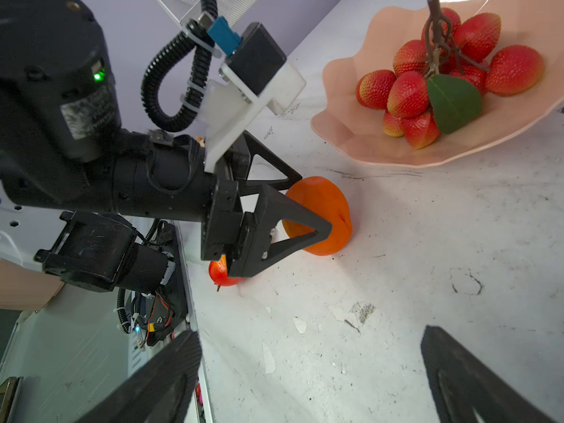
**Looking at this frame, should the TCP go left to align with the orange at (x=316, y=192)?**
no

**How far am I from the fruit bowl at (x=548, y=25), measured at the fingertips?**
12.4 in

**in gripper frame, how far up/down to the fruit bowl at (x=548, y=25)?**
up 4.9 in

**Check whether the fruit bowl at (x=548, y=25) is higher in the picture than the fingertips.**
yes

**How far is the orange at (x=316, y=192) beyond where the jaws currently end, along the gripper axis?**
5.7 in

